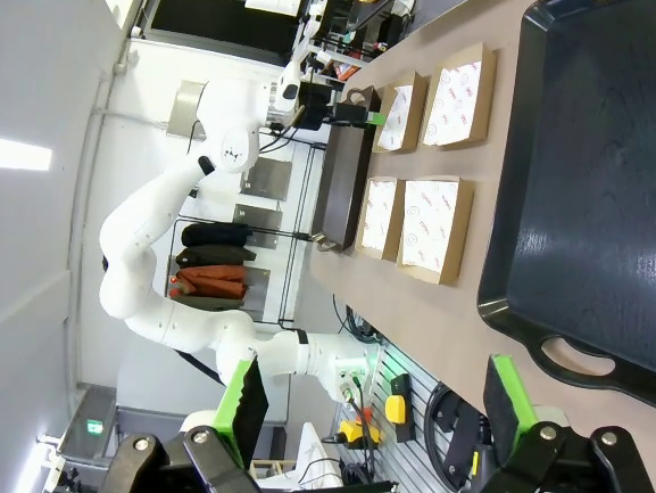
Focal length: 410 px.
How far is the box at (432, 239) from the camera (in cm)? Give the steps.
Real size ≈ 15.0 cm
Edges: (426, 282), (441, 177)
Size in pixels = √((441 - 426)² + (282 - 177)²) = 106 px
Distance = focal length × real size / size in pixels = 410 × 15.0 / 106 = 58.0 cm
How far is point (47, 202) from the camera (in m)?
2.401
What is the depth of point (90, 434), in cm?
303.5
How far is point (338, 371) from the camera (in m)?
1.032
